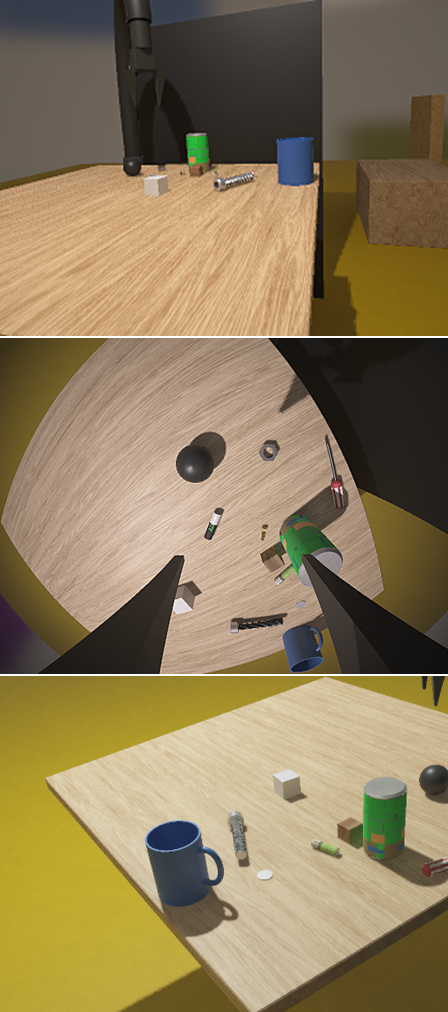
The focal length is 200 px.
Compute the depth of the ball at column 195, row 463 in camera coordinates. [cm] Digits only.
25.3
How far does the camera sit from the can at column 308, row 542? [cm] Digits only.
24.6
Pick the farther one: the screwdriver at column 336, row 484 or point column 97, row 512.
point column 97, row 512
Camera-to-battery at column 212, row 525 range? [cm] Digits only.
32.7
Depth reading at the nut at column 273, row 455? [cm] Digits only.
29.1
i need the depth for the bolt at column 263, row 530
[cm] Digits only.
33.4
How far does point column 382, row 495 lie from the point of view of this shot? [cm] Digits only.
69.0
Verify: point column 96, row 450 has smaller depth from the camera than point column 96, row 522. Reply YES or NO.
YES.
